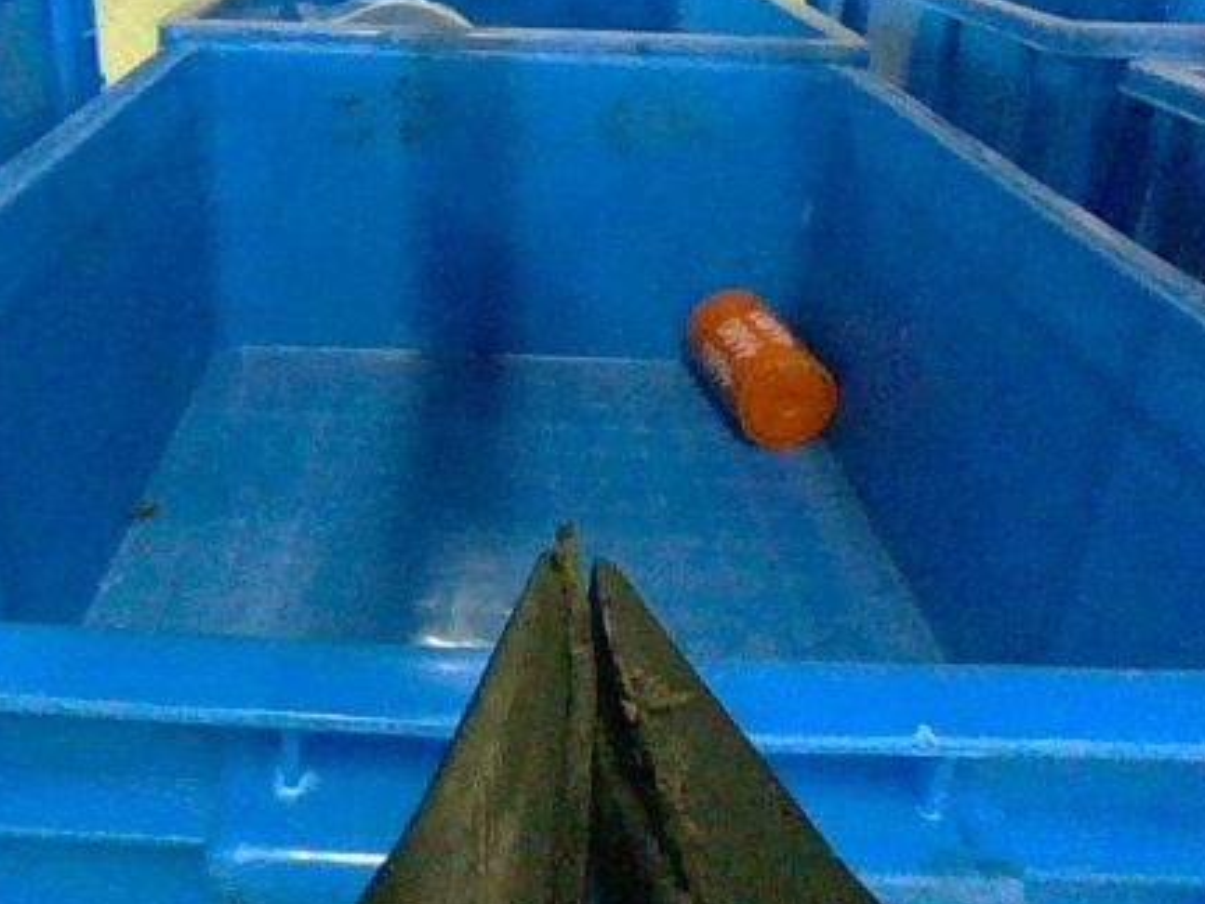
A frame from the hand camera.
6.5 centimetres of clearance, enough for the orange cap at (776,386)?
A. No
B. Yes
B
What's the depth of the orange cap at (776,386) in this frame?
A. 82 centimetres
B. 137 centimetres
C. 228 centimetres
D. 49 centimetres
D
